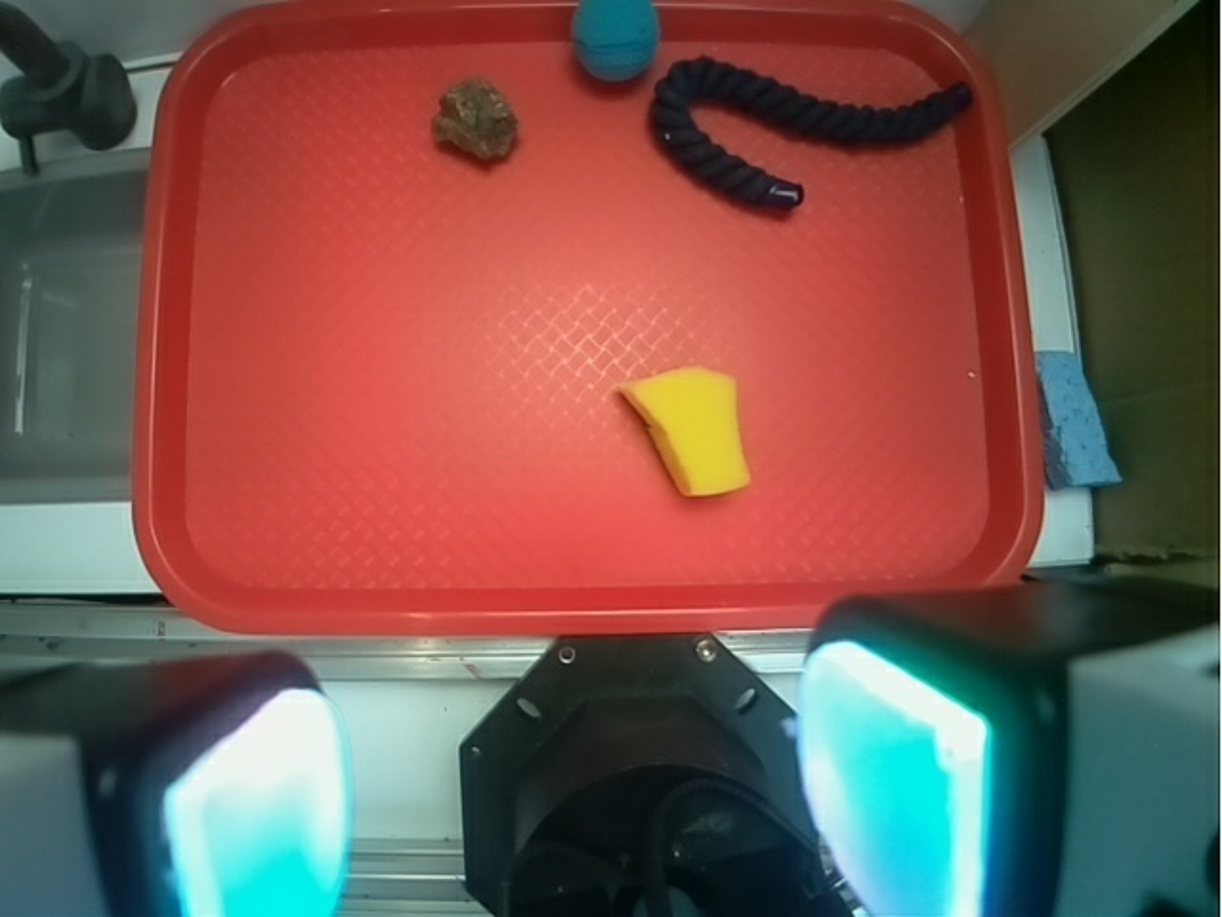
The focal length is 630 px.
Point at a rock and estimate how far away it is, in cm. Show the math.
Position in the image: (474, 119)
Edges: (438, 101), (518, 137)
Apparent size = √((518 - 438)² + (137 - 101)²) = 88 px
True size ≈ 3.9 cm
Distance from the camera = focal length · true size / apparent size = 630 · 3.9 / 88 = 27.9 cm
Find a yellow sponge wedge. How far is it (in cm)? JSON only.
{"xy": [692, 430], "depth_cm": 27.1}
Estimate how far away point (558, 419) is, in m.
0.287
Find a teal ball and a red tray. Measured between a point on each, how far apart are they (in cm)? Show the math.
Teal ball: pixel (615, 35), depth ≈ 26.7 cm
Red tray: pixel (575, 602), depth ≈ 27.5 cm
Difference across the image ≈ 24.9 cm
Depth difference = 27.5 - 26.7 = 0.8 cm
Total distance = √(difference across the image² + depth difference²) = √(24.9² + 0.8²) = 24.9 cm
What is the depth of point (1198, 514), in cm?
24.1
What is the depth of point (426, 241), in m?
0.291
